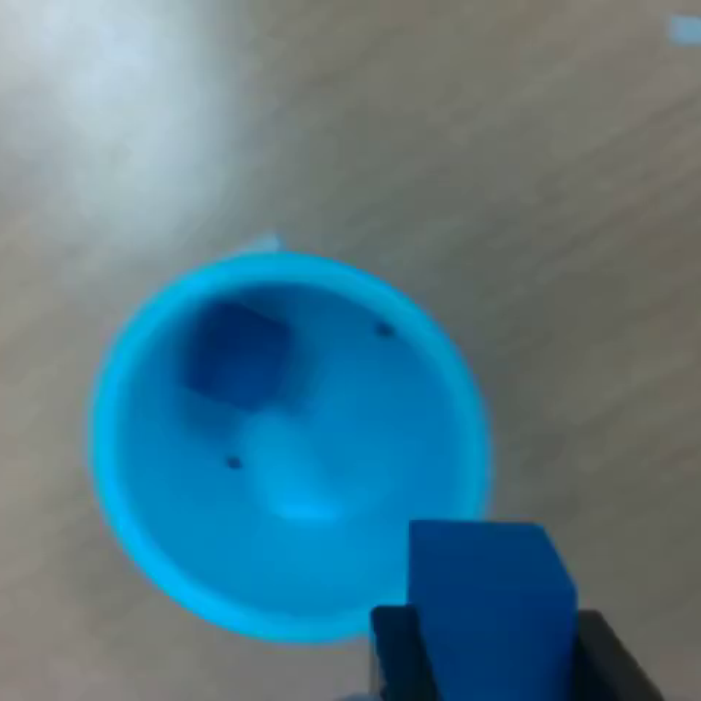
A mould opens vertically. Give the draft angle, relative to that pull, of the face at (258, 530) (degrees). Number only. 3
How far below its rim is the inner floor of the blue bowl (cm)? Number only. 7.0
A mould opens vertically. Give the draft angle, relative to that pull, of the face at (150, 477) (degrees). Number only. 4
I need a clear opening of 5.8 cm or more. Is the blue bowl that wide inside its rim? Yes
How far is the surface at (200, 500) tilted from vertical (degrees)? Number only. 6
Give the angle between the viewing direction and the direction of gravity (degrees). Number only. 9
